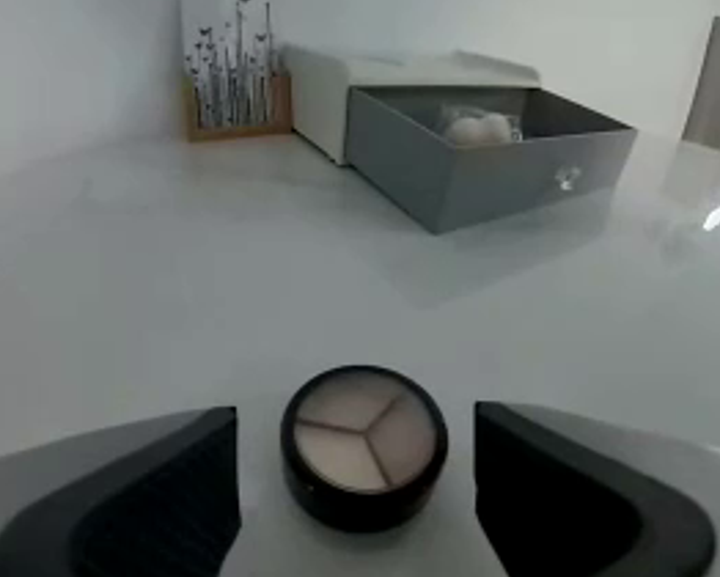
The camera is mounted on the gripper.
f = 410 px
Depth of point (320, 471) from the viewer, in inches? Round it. approximately 4 inches
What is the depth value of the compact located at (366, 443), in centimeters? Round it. approximately 11 centimeters
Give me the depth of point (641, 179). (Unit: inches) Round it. approximately 15 inches
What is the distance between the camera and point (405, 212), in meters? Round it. approximately 0.27 meters
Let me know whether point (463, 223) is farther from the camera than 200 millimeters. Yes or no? yes
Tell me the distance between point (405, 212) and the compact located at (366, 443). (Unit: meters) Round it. approximately 0.19 meters
